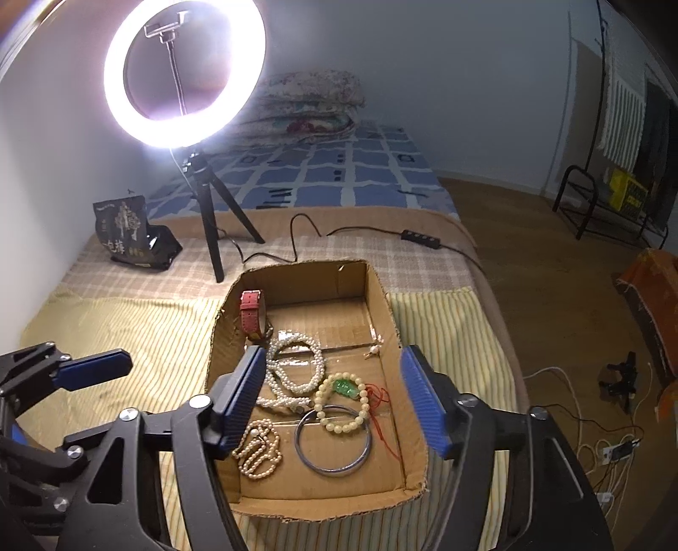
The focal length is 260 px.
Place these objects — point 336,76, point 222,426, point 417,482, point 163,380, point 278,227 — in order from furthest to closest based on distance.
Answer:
1. point 336,76
2. point 278,227
3. point 163,380
4. point 417,482
5. point 222,426

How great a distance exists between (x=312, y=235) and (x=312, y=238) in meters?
0.012

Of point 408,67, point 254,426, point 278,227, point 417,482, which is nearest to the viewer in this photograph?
point 417,482

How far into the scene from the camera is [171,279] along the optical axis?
394 mm

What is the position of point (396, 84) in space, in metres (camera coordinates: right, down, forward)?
(0.349, -1.091, 1.113)

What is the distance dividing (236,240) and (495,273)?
90.6cm

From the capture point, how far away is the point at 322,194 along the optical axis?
0.616 m

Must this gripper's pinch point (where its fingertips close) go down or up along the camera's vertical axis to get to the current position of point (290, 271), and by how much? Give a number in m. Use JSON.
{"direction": "up", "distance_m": 0.049}

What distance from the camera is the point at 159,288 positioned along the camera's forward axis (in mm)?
379

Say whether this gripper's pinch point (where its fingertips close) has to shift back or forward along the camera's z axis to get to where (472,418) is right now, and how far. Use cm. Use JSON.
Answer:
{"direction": "back", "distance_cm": 6.7}

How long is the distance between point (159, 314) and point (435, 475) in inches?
16.41

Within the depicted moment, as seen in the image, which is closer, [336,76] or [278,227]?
[278,227]

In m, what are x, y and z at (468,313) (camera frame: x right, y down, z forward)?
(0.177, 0.041, 0.307)

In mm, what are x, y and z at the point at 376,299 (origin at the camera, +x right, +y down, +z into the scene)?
(48, 20, 291)

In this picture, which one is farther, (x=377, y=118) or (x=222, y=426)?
(x=377, y=118)

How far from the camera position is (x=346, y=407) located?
0.764ft

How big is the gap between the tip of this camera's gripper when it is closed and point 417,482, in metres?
0.135

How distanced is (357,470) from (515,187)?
1.935 m

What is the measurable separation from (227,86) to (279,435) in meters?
0.395

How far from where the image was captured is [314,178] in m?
0.697

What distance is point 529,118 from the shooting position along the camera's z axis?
3.450 ft

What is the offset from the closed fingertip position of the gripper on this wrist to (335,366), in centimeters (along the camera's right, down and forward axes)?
(0.1, 5.5, 14.4)

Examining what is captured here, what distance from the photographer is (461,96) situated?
109.1 centimetres

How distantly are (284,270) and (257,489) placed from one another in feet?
0.800

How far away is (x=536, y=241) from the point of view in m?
1.002

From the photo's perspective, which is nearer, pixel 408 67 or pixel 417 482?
pixel 417 482

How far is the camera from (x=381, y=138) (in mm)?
1043
